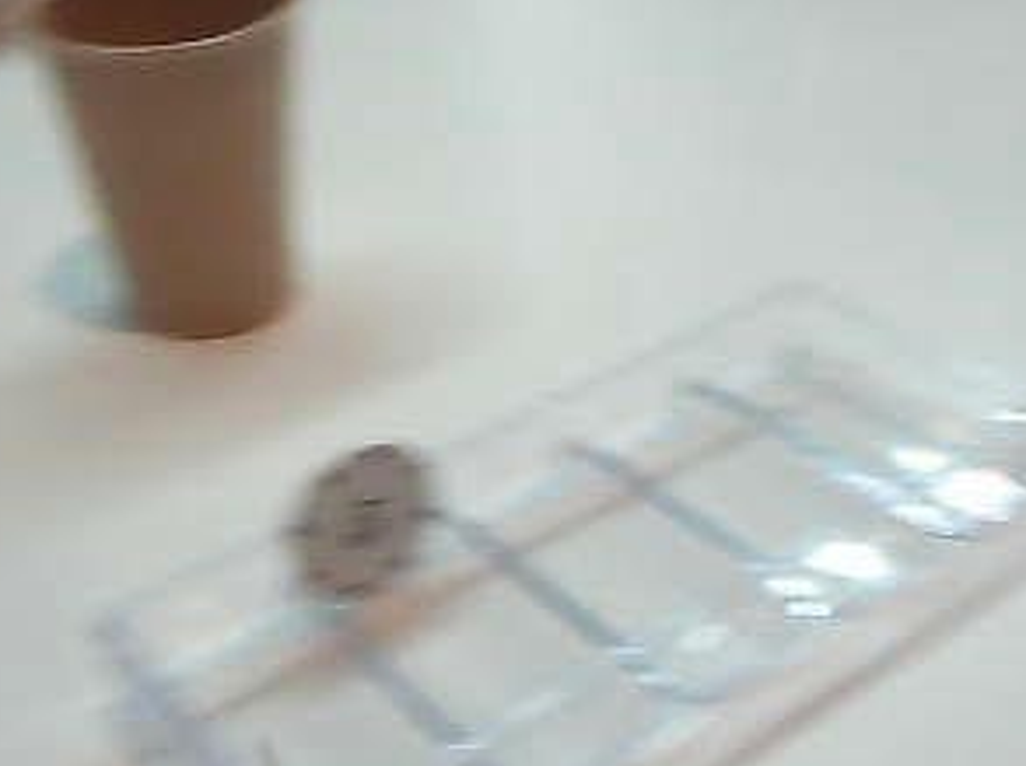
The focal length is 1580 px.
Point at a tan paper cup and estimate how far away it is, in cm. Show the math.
Position in the image: (169, 61)
Edges: (78, 148), (285, 148)
Size in the image = 285 − 78 = 207 px
True size ≈ 5.5 cm
Depth = focal length × true size ÷ size in the image = 1580 × 5.5 ÷ 207 = 42.0 cm
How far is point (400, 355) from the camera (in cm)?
43.9
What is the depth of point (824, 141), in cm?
54.5
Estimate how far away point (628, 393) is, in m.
0.41
